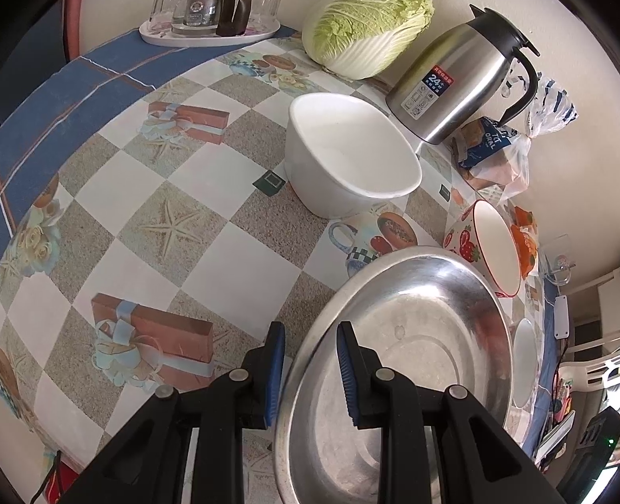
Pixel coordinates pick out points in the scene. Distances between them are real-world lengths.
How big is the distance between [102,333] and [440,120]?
1.525ft

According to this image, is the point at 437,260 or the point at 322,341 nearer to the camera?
the point at 322,341

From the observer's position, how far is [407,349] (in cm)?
16.2

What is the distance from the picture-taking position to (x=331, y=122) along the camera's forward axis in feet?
0.677

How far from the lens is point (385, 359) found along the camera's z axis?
0.153 m

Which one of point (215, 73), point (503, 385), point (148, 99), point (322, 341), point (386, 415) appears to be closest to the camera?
point (386, 415)

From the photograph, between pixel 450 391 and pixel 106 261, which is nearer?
pixel 450 391

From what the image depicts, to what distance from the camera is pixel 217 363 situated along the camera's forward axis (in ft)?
0.451

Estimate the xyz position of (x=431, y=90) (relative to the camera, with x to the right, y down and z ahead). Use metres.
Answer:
(0.175, -0.237, 0.266)

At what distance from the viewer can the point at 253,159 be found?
20.2cm

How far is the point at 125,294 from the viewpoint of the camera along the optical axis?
12.8 cm

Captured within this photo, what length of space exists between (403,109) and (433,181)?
131mm

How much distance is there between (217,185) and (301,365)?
0.485 ft

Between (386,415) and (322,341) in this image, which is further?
(322,341)

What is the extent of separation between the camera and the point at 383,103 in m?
0.338

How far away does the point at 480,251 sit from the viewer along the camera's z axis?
0.187 m

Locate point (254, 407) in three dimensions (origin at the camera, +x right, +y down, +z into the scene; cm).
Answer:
(-1.8, 4.9, 6.4)

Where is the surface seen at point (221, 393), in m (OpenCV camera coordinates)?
(-0.028, 0.044, 0.064)

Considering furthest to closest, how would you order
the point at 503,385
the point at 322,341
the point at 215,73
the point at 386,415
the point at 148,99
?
the point at 215,73, the point at 148,99, the point at 503,385, the point at 322,341, the point at 386,415

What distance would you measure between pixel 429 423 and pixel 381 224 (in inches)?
7.52

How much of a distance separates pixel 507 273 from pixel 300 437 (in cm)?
27.9

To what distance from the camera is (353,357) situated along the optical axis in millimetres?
89

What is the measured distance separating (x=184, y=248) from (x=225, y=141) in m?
0.108
